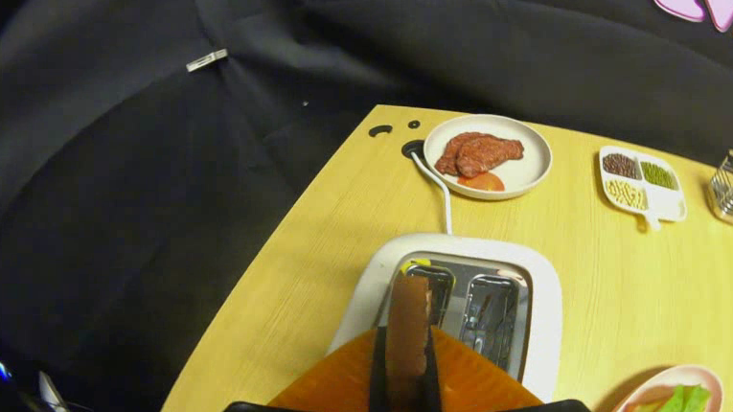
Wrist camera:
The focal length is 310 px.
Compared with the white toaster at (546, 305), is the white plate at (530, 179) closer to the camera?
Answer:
No.
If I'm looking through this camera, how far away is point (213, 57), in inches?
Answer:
Somewhere near 22.0 inches.
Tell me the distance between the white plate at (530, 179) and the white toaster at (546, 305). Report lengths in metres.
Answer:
Close to 0.315 metres.
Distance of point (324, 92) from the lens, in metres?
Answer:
0.676 metres, roughly.
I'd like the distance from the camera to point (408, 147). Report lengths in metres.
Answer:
I'd say 0.512 metres.
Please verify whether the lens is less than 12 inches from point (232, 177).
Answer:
No.
